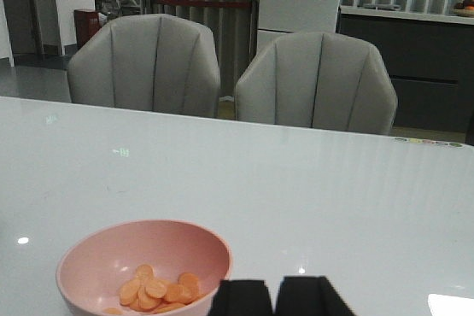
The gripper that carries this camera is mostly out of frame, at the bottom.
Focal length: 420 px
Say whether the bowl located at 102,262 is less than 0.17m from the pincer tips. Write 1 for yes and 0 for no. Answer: 0
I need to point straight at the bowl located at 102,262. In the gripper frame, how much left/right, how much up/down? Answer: left by 0.144m, down by 0.111m
